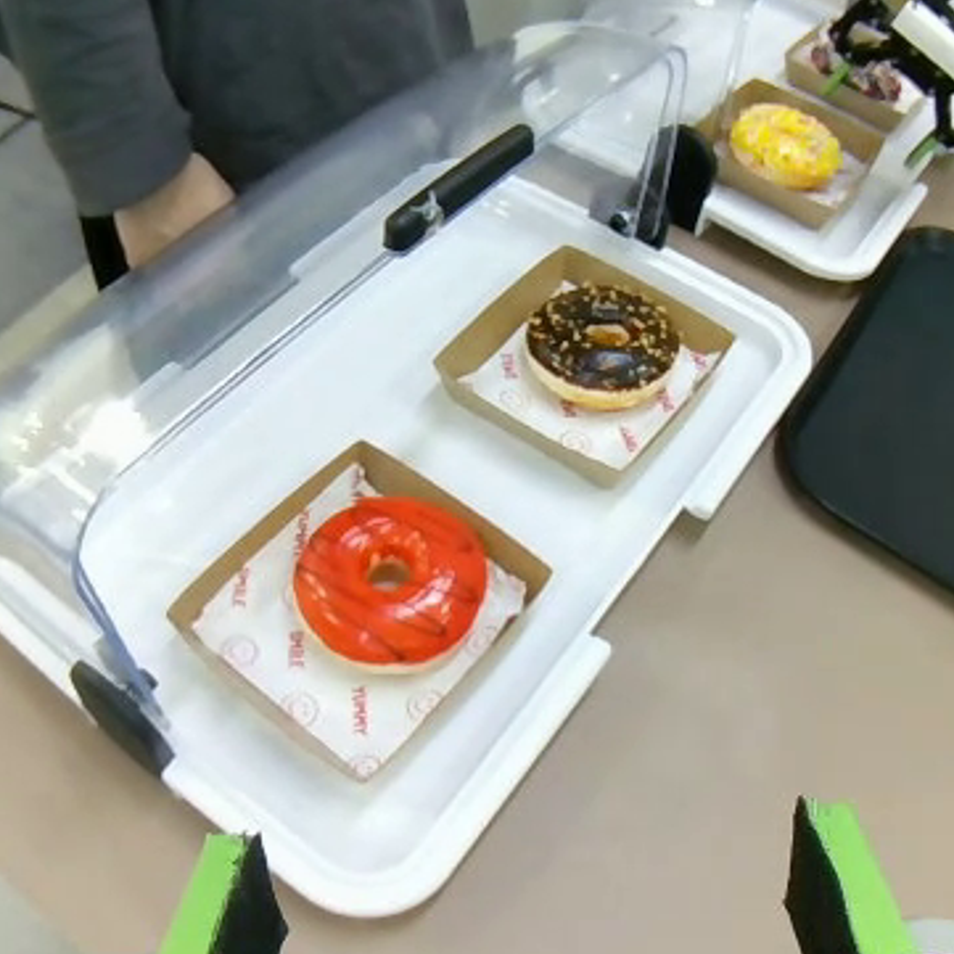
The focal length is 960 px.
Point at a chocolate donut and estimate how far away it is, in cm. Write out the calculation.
Position in the image: (598, 342)
Endpoints: (529, 347), (677, 347)
Span in pixels = 677 - 529 = 148 px
Actual span ~ 9.1 cm
Depth = focal length * actual span / span in pixels = 960 * 9.1 / 148 = 59.0 cm
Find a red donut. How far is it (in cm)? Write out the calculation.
Position in the image: (392, 577)
Endpoints: (306, 547), (473, 618)
Span in pixels = sqrt((473 - 306)**2 + (618 - 547)**2) = 181 px
Actual span ~ 8.9 cm
Depth = focal length * actual span / span in pixels = 960 * 8.9 / 181 = 47.2 cm
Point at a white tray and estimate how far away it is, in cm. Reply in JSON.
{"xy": [376, 844], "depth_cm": 41.8}
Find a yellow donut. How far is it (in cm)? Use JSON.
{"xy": [786, 144], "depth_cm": 69.3}
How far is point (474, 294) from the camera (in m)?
0.604
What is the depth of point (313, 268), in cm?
36.5
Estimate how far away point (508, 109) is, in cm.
42.5
